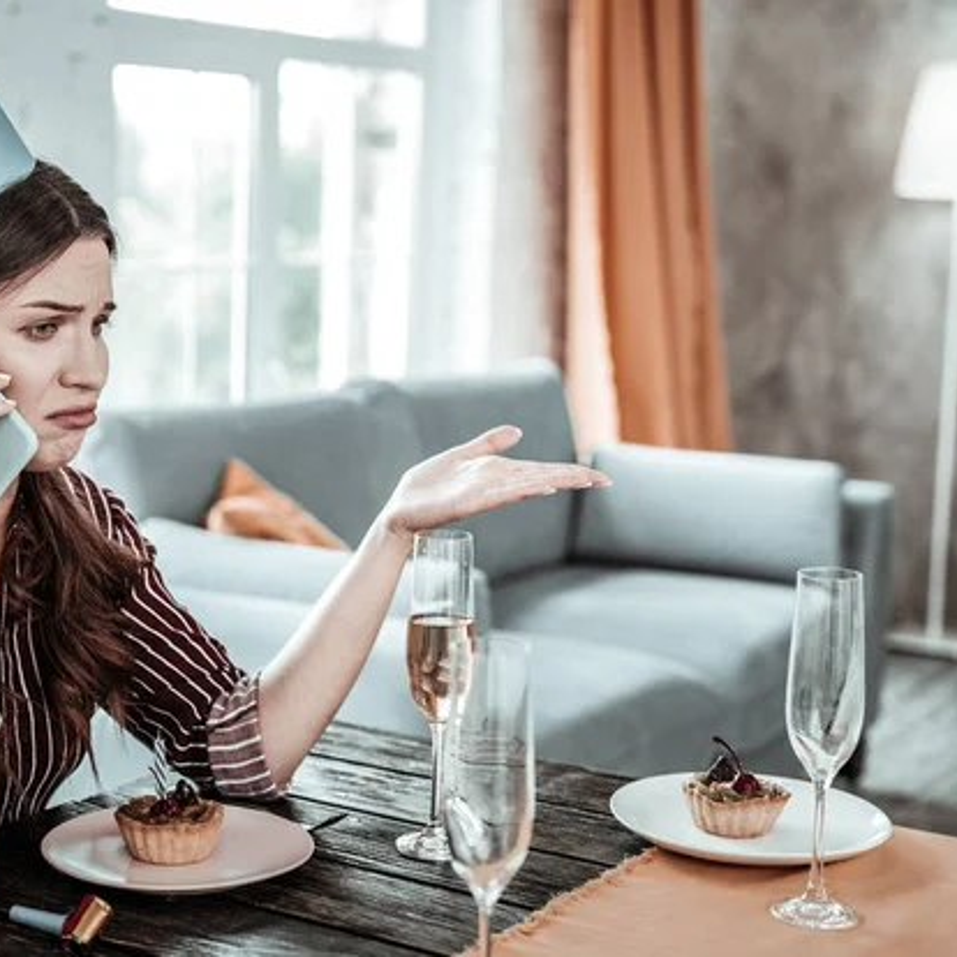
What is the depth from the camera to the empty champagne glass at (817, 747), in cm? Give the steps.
Edge pixels: (826, 568), (815, 928)
True span across the line of sight ~ 26.5 cm
Span in the image = sqrt((826 - 815)**2 + (928 - 568)**2) = 360 px
Focal length ~ 1800 px
Distance = focal length * true span / span in the image = 1800 * 26.5 / 360 = 132.5 cm
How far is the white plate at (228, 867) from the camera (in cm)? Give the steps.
Edge pixels: (41, 855), (315, 845)
True span across the line of sight ~ 21.6 cm
Span in the image = sqrt((315 - 41)**2 + (855 - 845)**2) = 274 px
Distance = focal length * true span / span in the image = 1800 * 21.6 / 274 = 141.9 cm
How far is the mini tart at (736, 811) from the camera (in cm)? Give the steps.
Edge pixels: (684, 792), (790, 798)
True span across the line of sight ~ 8.7 cm
Span in the image = sqrt((790 - 684)**2 + (798 - 792)**2) = 106 px
Distance = focal length * true span / span in the image = 1800 * 8.7 / 106 = 147.7 cm
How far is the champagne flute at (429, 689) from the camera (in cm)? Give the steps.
Edge pixels: (447, 528), (424, 861)
True span across the line of sight ~ 28.1 cm
Span in the image = sqrt((447 - 424)**2 + (861 - 528)**2) = 334 px
Distance = focal length * true span / span in the image = 1800 * 28.1 / 334 = 151.4 cm
